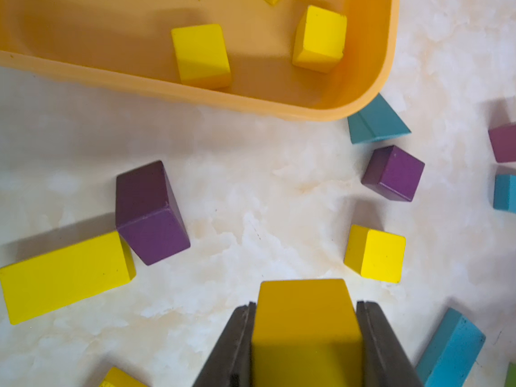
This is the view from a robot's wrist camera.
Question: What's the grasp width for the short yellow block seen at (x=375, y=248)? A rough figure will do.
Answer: About 4 cm.

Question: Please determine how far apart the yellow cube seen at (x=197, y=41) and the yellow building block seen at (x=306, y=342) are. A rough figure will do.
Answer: About 17 cm.

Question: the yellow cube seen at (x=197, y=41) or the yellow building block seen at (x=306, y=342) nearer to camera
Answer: The yellow building block.

